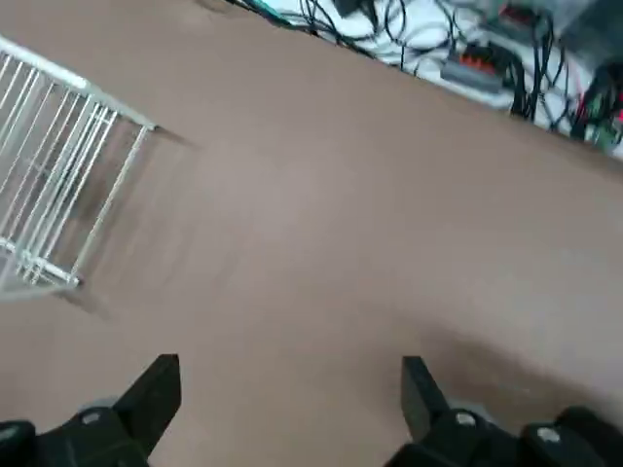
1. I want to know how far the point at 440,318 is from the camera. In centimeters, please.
59.5 centimeters or so.
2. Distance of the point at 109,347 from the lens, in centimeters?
Estimated at 63.9 centimeters.
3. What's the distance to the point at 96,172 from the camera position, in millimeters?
That's 646 millimeters.
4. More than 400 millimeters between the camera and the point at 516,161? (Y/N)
Y
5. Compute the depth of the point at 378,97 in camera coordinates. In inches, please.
About 24.0 inches from the camera.
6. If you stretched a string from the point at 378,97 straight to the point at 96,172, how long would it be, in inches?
It comes to 19.4 inches.
